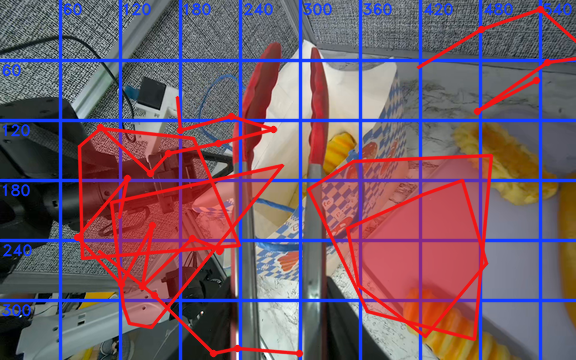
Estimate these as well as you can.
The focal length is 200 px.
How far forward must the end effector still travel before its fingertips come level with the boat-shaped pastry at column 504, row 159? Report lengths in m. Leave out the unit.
0.214
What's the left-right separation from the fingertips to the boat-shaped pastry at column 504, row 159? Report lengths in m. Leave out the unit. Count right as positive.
0.343
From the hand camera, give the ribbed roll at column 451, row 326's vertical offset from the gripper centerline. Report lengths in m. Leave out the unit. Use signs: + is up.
-0.204
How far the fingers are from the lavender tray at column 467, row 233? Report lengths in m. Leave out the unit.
0.387
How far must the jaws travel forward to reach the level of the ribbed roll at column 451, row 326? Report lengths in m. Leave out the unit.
0.089
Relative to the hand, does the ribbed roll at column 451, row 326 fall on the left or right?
right
